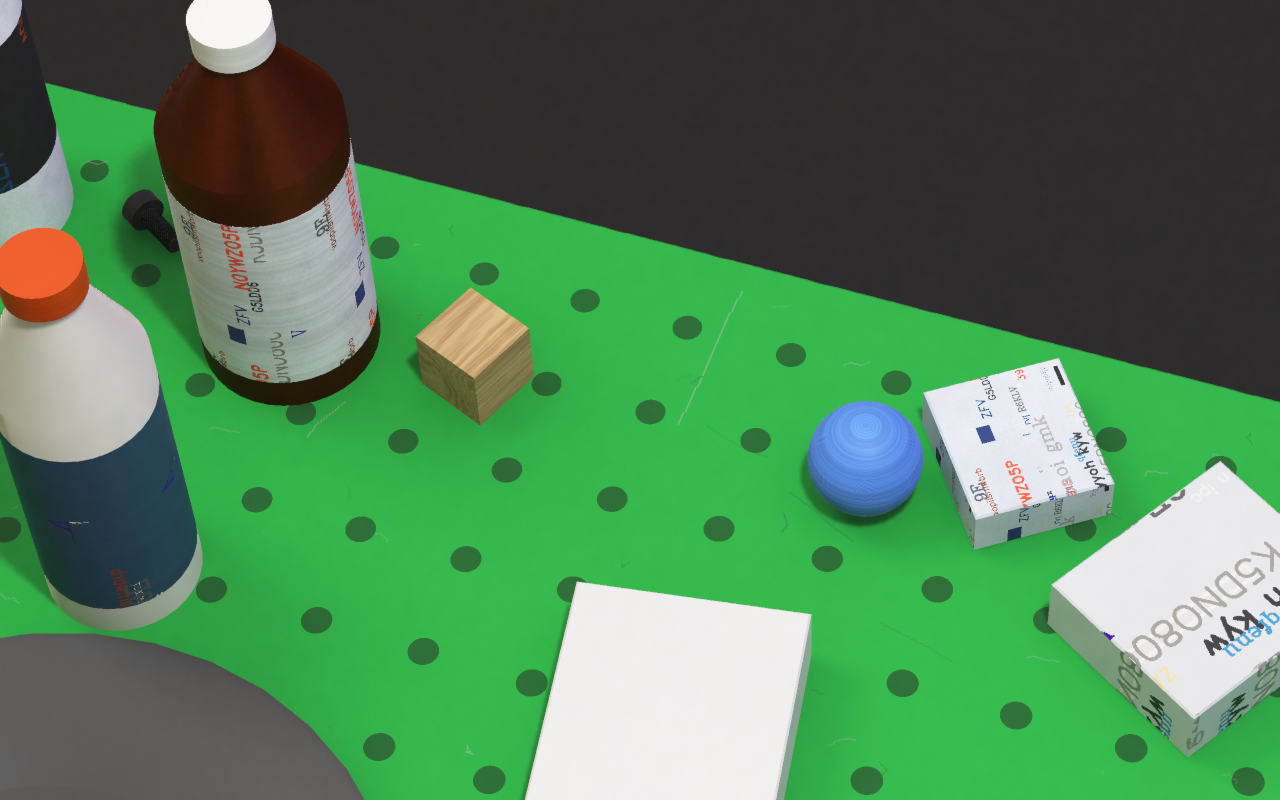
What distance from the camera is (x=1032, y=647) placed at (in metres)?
1.29

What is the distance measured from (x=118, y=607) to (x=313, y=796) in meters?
0.11

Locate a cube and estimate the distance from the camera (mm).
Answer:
(475, 356), 1336 mm

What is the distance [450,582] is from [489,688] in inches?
1.92

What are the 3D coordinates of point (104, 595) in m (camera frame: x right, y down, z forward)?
(-0.195, 0.071, 1.287)

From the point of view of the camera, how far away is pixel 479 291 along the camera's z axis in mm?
1393

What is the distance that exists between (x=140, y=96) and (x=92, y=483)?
3.596ft

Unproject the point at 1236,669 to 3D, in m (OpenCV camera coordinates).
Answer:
(0.210, 0.095, 1.245)

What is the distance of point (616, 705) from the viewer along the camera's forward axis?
4.088 ft

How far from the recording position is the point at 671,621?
49.82 inches

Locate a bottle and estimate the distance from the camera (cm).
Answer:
[266, 210], 126.8 cm

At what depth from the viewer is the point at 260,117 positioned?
1250 mm

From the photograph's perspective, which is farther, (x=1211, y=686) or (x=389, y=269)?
(x=389, y=269)

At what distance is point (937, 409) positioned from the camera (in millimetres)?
1324

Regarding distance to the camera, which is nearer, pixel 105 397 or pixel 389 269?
pixel 105 397

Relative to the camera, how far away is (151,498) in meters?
1.25

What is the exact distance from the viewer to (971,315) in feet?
7.10

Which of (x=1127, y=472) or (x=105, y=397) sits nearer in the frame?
(x=105, y=397)

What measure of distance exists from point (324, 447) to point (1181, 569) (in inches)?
12.90
